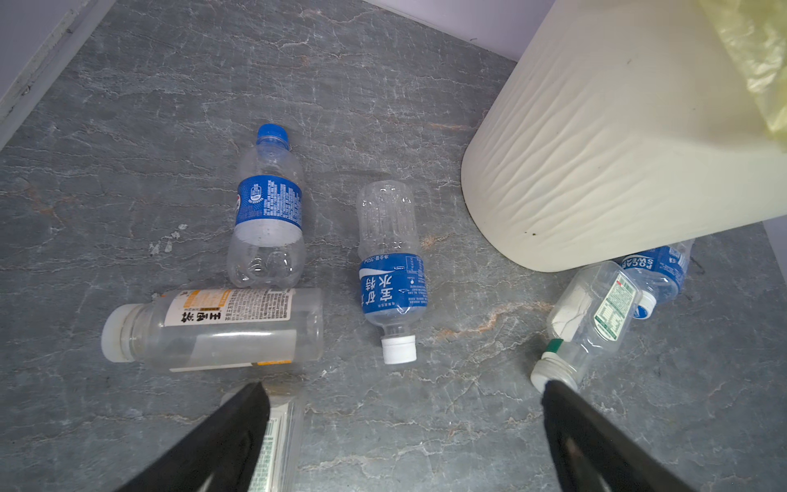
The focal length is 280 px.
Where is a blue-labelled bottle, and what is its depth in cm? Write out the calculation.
Position in the image: (389, 248)
Edge pixels: (359, 274), (424, 269)
Size in pixels = √((424 − 359)² + (274 − 269)²) = 65 px
Physical size ≈ 6.1 cm
Distance = focal length × physical size ÷ size in pixels = 280 × 6.1 ÷ 65 = 26.3 cm
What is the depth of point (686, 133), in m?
0.16
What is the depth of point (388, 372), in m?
0.28
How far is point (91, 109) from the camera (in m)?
0.28
